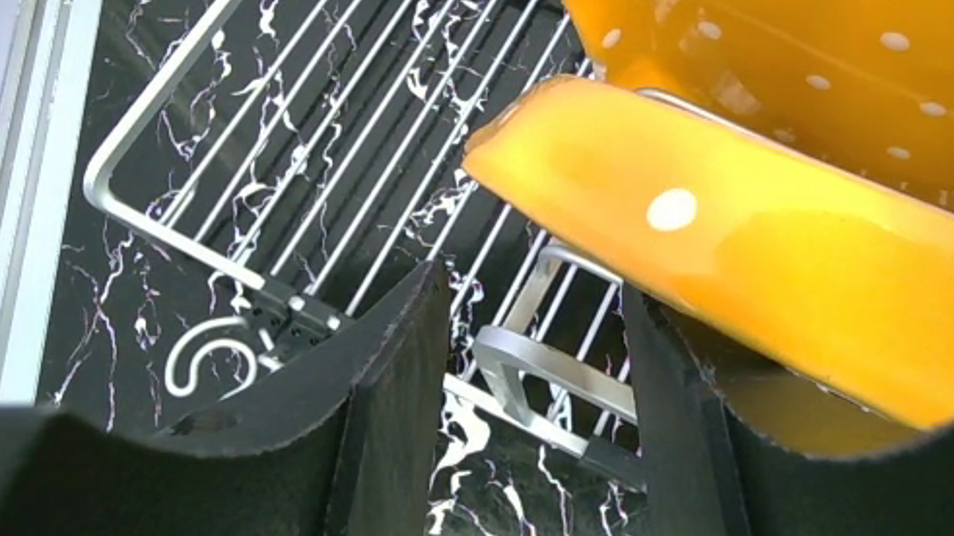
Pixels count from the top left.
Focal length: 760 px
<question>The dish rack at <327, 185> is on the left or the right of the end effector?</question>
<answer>left</answer>
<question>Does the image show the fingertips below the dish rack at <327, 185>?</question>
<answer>yes</answer>
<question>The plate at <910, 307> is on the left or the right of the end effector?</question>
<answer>right</answer>
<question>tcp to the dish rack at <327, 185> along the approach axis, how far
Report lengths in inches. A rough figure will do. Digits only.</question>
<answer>9</answer>
